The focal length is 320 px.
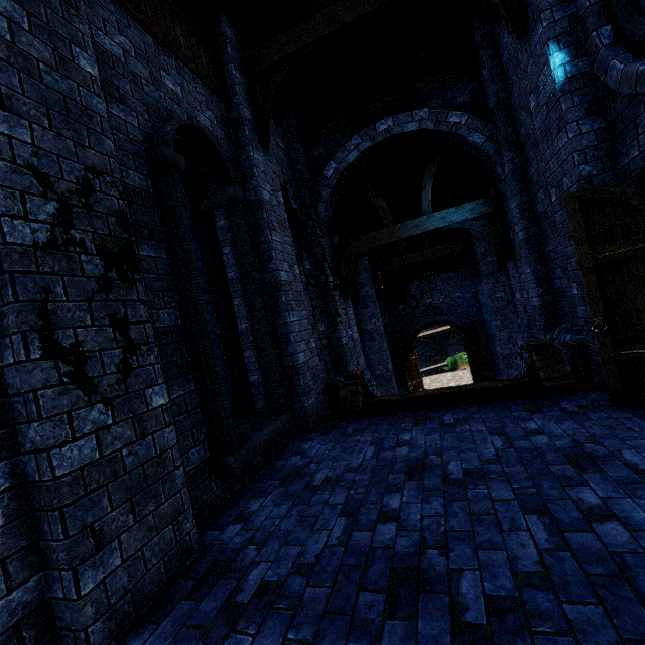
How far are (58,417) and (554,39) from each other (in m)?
6.65

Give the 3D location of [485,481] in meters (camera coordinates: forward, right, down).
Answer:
(2.98, 1.51, 1.47)

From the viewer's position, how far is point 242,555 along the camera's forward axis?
8.82ft

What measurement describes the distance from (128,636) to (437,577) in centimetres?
207

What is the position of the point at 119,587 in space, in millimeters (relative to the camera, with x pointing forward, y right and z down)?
(2182, -1374, 1790)

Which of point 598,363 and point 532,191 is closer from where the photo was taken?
point 598,363

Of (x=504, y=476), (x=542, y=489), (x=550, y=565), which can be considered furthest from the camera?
(x=504, y=476)

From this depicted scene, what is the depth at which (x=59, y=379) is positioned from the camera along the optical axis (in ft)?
6.93

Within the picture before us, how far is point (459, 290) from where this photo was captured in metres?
16.2

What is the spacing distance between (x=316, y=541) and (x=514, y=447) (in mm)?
2306

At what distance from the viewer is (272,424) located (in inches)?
173

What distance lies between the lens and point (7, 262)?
6.57 ft

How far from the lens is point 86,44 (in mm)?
2855

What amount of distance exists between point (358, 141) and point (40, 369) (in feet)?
26.9

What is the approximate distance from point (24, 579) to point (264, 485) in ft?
7.43

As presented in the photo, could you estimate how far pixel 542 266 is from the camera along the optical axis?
22.4 ft

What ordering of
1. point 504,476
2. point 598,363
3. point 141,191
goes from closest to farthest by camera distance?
1. point 504,476
2. point 141,191
3. point 598,363

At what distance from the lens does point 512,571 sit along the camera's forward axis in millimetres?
1980

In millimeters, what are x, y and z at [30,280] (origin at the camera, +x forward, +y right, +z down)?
(2074, -1877, -269)

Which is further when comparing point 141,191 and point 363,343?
point 363,343

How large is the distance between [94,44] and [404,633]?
18.1 ft

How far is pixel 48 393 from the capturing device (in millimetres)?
2037

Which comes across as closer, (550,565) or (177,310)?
(550,565)
